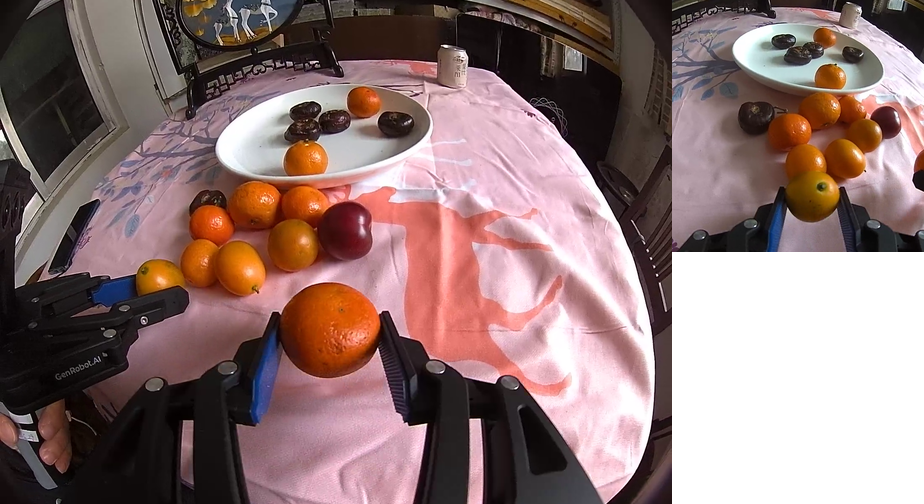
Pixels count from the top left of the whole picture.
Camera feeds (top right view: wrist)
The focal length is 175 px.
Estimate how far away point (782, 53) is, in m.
0.275
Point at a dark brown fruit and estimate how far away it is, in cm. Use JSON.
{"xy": [755, 116], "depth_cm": 17.0}
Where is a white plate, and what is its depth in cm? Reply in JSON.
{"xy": [760, 51], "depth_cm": 26.6}
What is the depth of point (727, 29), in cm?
33.5
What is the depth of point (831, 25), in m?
0.444
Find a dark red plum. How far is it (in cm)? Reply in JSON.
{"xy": [886, 122], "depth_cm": 18.3}
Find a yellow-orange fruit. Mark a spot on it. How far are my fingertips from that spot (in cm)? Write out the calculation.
Where the fingertips would meet: pixel (810, 192), depth ≈ 13.1 cm
Yellow-orange fruit: pixel (812, 199), depth ≈ 9.6 cm
Ahead = object depth − fingertip depth = 9.6 − 13.1 = -3.5 cm
Right of the fingertips ≈ 0.1 cm
Down from the fingertips ≈ -0.5 cm
Total distance = √(ahead² + right² + down²) = √((-3.5)² + 0.1² + (-0.5)²) = 3.5 cm
